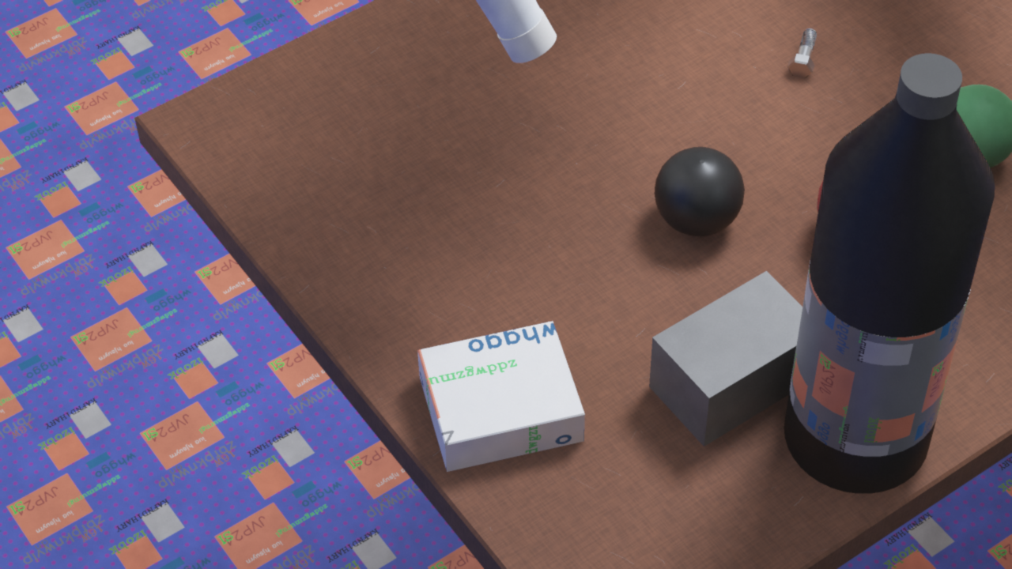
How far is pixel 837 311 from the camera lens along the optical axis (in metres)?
1.123

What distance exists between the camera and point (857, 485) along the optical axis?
4.045 feet

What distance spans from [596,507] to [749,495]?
91 mm

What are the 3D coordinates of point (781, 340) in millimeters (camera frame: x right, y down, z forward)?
(165, 33, 1247)

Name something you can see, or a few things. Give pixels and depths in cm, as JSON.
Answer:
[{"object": "block", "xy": [728, 358], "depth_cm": 124.0}, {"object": "box", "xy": [500, 396], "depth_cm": 125.1}]

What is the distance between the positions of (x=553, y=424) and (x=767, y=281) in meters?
0.160

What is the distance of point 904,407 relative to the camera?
1.172 metres

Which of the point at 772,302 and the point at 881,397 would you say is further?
the point at 772,302

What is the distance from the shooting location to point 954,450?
125.7cm

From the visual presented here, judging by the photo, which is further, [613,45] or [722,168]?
[613,45]

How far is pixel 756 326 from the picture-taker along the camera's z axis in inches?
49.36

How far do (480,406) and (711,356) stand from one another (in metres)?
0.141

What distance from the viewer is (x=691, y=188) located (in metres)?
1.322

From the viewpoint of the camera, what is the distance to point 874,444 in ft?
3.931

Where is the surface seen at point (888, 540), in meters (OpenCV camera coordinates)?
(0.385, 0.259, 2.101)

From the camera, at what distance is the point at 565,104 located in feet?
4.721

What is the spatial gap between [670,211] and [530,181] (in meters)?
0.110

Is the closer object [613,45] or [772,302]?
[772,302]
